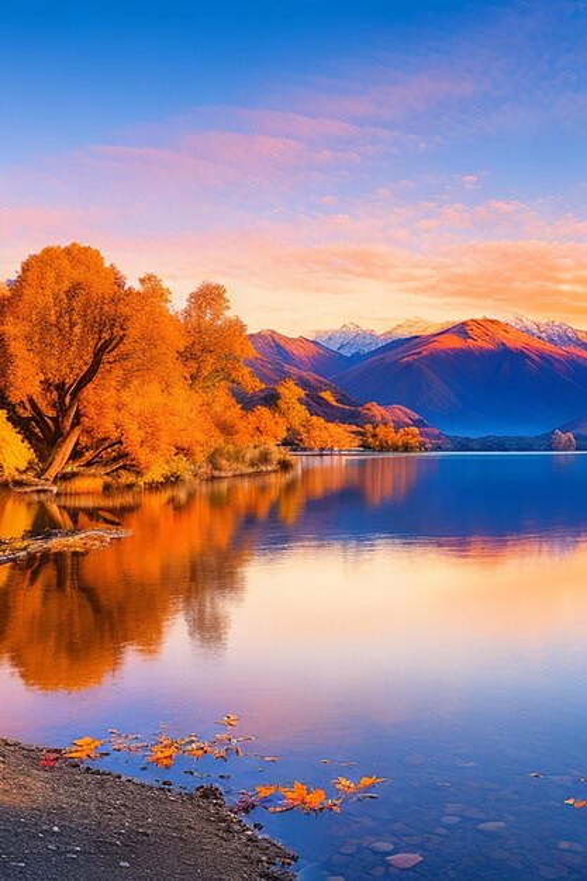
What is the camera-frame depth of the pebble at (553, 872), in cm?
831.2
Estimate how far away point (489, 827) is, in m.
9.273
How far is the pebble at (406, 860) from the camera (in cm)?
851.6
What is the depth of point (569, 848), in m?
8.852
